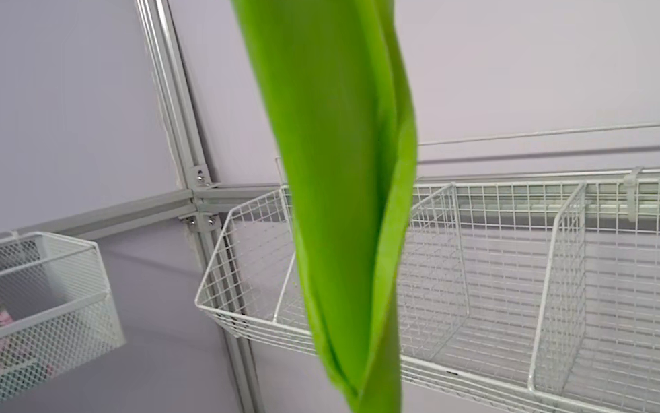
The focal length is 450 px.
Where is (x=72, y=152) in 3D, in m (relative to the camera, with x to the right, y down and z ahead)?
(-0.305, -0.055, 0.597)

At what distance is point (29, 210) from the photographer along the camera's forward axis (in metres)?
0.56

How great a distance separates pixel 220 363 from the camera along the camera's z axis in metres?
0.70

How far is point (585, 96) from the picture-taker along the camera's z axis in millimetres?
328

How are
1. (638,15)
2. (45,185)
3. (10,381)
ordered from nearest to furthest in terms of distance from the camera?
(638,15), (10,381), (45,185)

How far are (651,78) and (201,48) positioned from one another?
20.29 inches

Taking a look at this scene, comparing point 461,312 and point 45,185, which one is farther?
point 45,185

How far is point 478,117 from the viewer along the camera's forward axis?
1.279 ft

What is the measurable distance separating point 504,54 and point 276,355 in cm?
51.7

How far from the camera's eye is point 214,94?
635 mm

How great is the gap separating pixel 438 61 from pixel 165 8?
1.350 ft

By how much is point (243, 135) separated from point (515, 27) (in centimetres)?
36.5

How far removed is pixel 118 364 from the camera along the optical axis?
601 mm

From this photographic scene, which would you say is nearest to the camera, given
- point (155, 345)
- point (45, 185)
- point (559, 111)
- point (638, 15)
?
point (638, 15)

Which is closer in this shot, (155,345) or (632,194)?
(632,194)

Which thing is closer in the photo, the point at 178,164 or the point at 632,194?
the point at 632,194

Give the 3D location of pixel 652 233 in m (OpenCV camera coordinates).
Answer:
(0.243, 0.019, 0.314)

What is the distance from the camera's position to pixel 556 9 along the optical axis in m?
0.33

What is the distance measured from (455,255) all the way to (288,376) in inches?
14.41

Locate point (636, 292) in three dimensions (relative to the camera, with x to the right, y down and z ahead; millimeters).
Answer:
(248, 64, 333)

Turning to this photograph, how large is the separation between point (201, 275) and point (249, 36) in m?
0.67

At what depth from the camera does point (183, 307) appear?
2.190 feet

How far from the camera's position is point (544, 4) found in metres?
0.34
